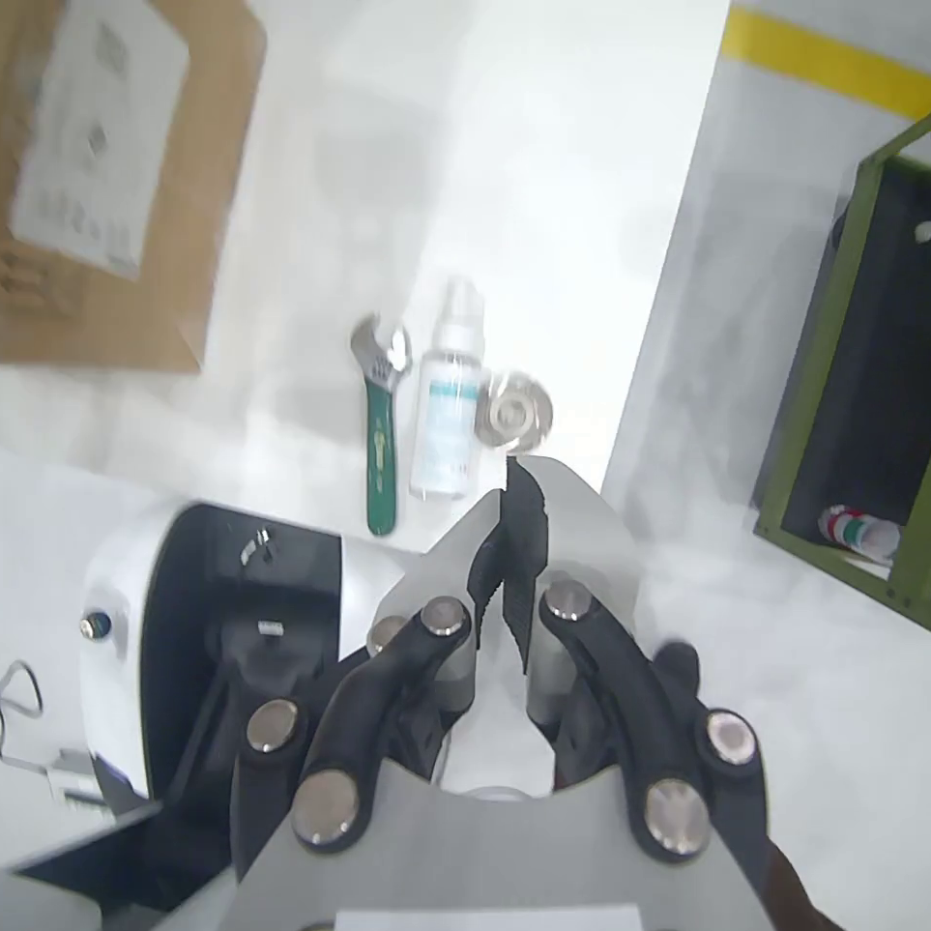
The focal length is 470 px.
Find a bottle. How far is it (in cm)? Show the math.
Location: (445, 441)
Edge pixels: (439, 496), (459, 278)
Size in the image = √((459 - 439)² + (496 - 278)²) = 219 px
True size ≈ 14.9 cm
Distance = focal length × true size / size in the image = 470 × 14.9 / 219 = 32.0 cm
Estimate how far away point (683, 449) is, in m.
0.944
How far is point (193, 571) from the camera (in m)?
0.734
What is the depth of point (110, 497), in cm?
101.1
